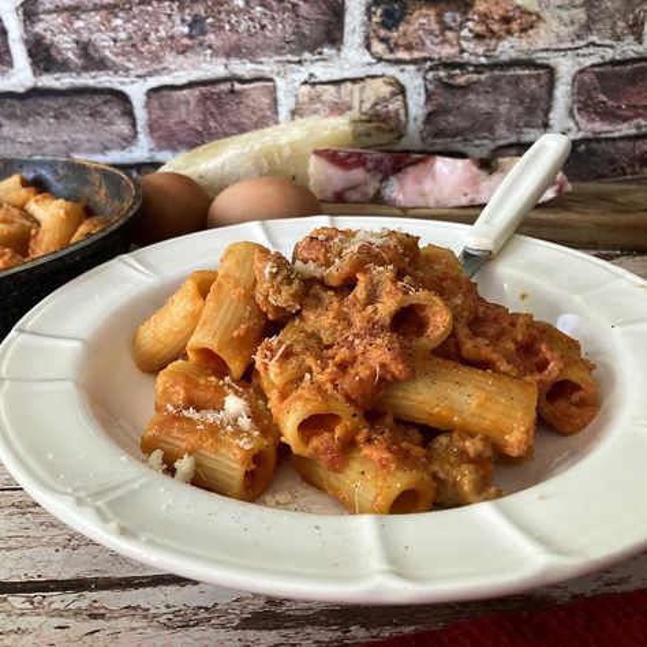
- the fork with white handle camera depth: 20.5 inches
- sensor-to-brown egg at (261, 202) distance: 23.3 inches
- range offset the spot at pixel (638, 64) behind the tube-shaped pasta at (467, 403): 10.5 inches
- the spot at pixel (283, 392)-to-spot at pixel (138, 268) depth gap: 4.0 inches
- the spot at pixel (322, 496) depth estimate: 16.3 inches
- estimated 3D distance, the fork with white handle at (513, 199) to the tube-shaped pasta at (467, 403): 5.6 inches
